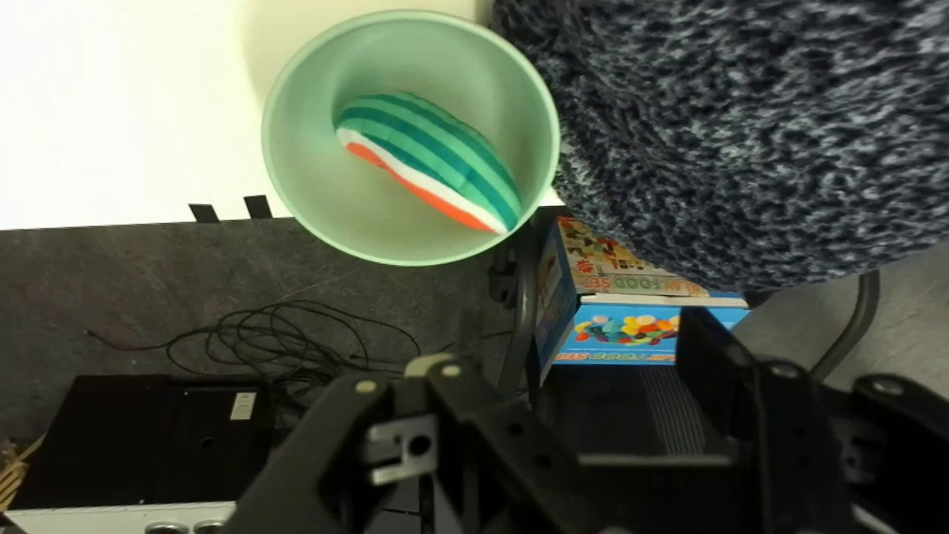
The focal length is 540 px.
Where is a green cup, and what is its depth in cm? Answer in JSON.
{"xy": [423, 53], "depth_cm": 32.1}
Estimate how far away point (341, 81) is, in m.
0.313
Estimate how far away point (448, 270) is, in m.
1.575
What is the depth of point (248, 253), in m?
1.449
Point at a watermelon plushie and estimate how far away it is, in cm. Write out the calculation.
Location: (397, 130)
Edges: (352, 100), (521, 212)
Size in the image = √((521 − 352)² + (212 − 100)²) = 203 px
Actual size ≈ 12.0 cm
Distance = focal length × actual size ÷ size in the image = 540 × 12.0 ÷ 203 = 31.9 cm
